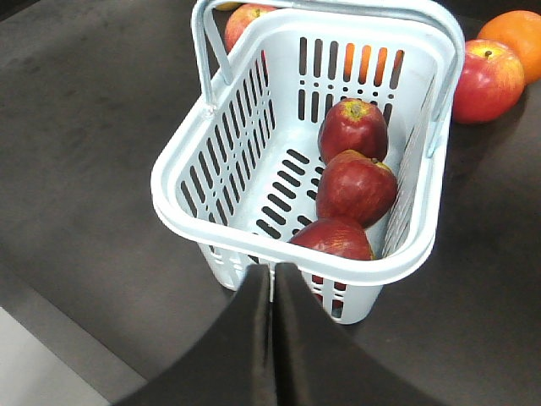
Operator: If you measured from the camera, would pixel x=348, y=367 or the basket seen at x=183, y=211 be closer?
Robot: Going with pixel x=348, y=367.
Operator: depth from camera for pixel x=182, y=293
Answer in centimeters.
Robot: That's 40.6 cm.
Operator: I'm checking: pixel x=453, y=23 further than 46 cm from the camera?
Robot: No
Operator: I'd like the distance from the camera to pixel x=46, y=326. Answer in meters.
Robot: Roughly 0.321 m.
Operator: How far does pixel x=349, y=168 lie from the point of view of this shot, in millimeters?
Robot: 375 mm or so.
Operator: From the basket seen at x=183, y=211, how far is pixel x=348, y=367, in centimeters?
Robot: The distance is about 23.5 cm.
